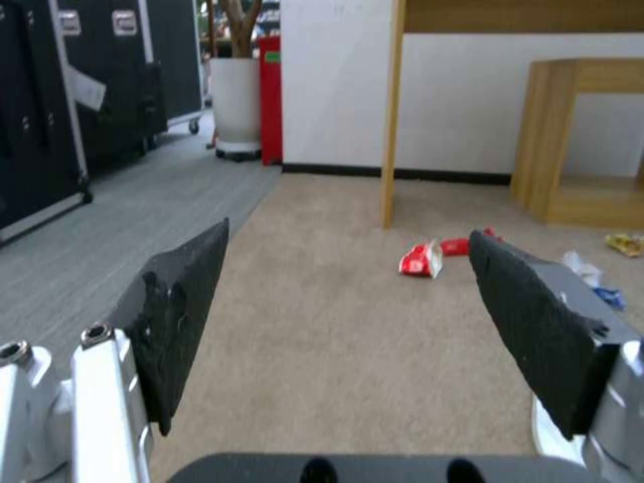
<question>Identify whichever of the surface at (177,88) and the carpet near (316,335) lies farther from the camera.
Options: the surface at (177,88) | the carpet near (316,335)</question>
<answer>the surface at (177,88)</answer>
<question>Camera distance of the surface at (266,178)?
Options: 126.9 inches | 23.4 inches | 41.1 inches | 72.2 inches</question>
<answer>72.2 inches</answer>
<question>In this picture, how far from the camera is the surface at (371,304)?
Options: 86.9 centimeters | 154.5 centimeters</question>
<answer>86.9 centimeters</answer>
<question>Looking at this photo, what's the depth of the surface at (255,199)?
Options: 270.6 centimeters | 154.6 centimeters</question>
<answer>154.6 centimeters</answer>
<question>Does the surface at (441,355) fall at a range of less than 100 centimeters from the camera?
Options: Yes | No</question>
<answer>Yes</answer>
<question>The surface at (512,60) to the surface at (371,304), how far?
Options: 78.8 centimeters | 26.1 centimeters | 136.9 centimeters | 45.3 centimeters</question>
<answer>136.9 centimeters</answer>
